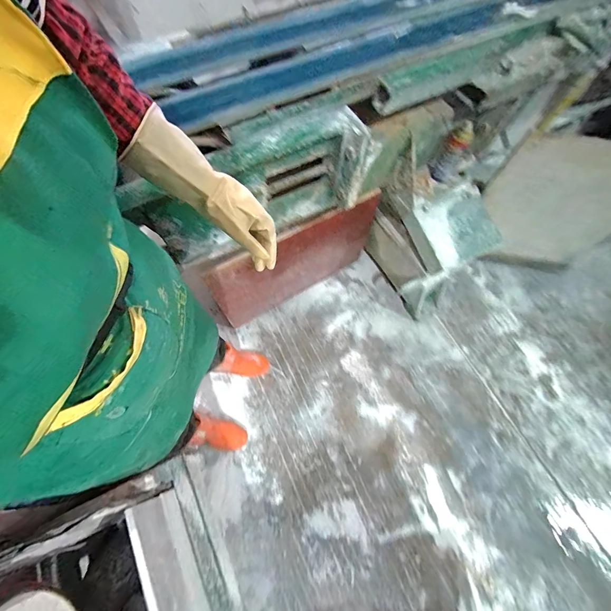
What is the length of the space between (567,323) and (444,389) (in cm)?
56.7

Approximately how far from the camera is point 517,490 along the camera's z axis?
0.98m

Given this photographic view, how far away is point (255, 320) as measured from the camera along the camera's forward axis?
1180 millimetres

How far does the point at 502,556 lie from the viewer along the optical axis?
35.56 inches

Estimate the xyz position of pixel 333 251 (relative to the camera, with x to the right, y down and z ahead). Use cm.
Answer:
(9.9, -18.8, 108.0)

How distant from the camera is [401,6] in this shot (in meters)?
0.79

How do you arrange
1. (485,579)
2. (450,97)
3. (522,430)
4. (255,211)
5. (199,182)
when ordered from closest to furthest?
(199,182)
(255,211)
(450,97)
(485,579)
(522,430)

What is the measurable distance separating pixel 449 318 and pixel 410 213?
46.1 centimetres

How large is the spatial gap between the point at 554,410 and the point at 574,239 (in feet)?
1.99

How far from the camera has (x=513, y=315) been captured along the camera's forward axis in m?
1.20

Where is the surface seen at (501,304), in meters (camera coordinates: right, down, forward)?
(0.769, -0.003, 1.207)

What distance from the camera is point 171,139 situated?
36.8 cm

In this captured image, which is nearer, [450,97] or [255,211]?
[255,211]

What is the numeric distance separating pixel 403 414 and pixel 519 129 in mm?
1107

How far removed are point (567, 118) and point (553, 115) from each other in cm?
6.4

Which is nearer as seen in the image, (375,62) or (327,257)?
(375,62)

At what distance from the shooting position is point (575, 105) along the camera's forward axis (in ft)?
3.15

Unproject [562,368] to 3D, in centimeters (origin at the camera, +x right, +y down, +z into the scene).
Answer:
(93.2, 22.7, 111.5)

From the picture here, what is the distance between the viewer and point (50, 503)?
2.152 feet

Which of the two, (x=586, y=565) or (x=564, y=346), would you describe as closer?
(x=586, y=565)

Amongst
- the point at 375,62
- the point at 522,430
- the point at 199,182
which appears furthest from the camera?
the point at 522,430

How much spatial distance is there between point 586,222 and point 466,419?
77.7 cm

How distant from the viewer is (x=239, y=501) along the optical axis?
95.4 cm
